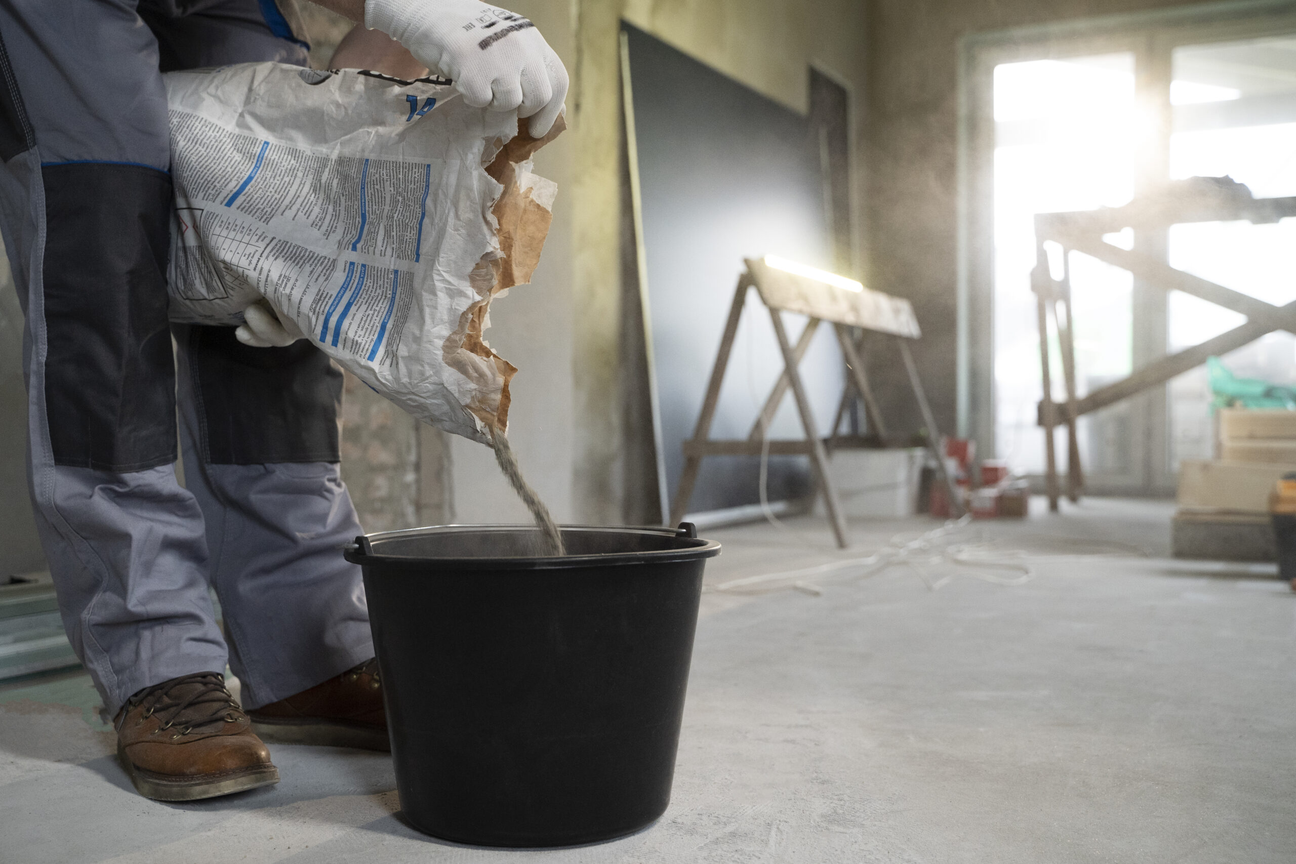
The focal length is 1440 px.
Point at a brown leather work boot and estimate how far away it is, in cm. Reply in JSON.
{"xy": [190, 741], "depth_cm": 149.3}
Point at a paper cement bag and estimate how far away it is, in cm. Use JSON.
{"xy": [358, 223], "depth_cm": 146.3}
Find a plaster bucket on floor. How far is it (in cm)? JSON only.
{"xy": [533, 676], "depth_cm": 136.4}
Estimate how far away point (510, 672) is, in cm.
136.4
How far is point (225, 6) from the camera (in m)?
1.682
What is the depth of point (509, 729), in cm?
137.3
